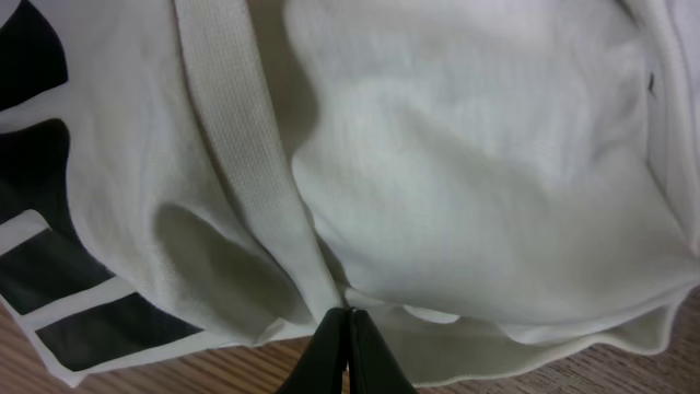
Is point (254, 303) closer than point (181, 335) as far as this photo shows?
Yes

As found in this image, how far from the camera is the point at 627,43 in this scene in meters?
0.095

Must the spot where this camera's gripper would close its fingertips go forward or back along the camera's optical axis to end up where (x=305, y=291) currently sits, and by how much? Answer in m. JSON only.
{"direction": "forward", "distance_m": 0.026}

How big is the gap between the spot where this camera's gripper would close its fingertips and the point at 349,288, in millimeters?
27

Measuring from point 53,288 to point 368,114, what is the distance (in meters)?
0.160

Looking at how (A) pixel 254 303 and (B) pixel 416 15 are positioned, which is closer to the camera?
(B) pixel 416 15

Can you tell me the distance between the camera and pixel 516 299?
0.109 meters

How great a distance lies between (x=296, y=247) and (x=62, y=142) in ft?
0.339

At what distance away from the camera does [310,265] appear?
117 millimetres

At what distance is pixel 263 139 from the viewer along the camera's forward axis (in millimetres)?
107

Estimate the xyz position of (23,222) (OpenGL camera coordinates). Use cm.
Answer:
(-13.9, -1.2, -15.1)

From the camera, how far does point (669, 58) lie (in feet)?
0.297

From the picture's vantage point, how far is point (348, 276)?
11.9 centimetres

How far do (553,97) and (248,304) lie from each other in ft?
0.380

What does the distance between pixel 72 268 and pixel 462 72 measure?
0.172 metres

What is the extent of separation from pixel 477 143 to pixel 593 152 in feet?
0.105

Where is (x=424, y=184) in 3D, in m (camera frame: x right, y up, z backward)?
(0.023, 0.003, -0.106)

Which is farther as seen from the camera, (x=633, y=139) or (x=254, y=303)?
(x=254, y=303)

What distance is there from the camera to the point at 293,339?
0.454ft

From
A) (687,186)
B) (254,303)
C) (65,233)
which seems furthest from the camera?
(65,233)

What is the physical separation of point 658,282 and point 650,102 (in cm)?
5.1

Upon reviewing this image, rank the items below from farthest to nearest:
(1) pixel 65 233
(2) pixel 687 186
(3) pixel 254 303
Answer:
1. (1) pixel 65 233
2. (3) pixel 254 303
3. (2) pixel 687 186

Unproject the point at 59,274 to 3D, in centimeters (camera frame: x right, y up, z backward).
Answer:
(-12.5, -3.4, -15.3)

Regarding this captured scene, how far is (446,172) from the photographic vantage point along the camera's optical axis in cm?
10.6

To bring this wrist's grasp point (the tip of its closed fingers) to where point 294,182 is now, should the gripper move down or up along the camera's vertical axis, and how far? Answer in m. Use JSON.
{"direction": "up", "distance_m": 0.039}

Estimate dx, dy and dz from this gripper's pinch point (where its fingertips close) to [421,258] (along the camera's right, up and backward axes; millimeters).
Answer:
(23, 15, -14)

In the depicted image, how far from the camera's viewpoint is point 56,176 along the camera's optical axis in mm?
140
